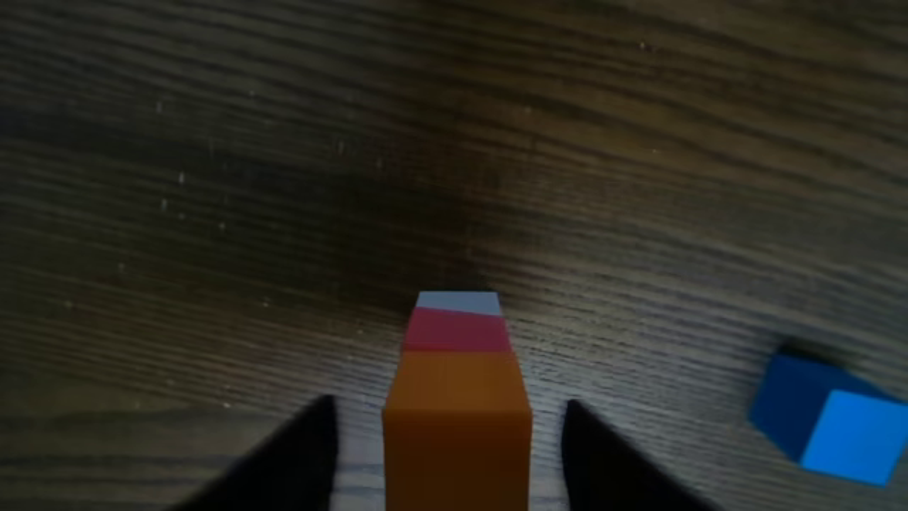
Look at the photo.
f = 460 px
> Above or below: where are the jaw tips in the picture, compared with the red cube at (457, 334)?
The jaw tips appear below the red cube at (457, 334) in the picture.
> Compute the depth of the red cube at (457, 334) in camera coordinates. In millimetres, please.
It's 115 millimeters away.
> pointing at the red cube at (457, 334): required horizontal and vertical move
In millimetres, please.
Just 2 millimeters to the right and 6 millimeters up.
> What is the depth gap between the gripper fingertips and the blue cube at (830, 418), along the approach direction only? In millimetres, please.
34 millimeters ahead.
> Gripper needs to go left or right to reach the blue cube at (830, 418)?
For the blue cube at (830, 418), it's right.
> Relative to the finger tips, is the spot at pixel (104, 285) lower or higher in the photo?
In the photo, the spot at pixel (104, 285) appears higher than the finger tips.
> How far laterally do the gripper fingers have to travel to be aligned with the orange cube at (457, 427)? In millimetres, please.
3 millimeters to the right, more or less.
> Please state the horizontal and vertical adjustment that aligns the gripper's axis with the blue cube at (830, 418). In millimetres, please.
The in-plane displacement from the gripper axis to the blue cube at (830, 418) amounts to 110 millimeters to the right and 26 millimeters down.
